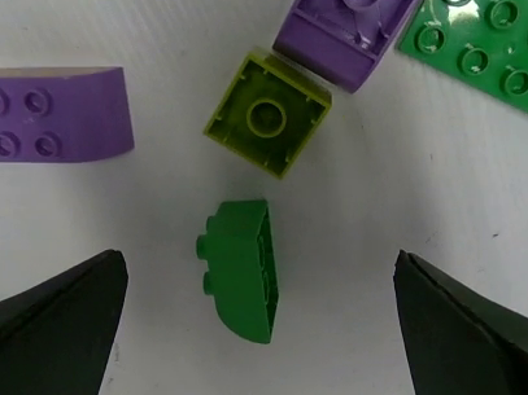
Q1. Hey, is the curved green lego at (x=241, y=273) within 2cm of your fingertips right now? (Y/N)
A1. N

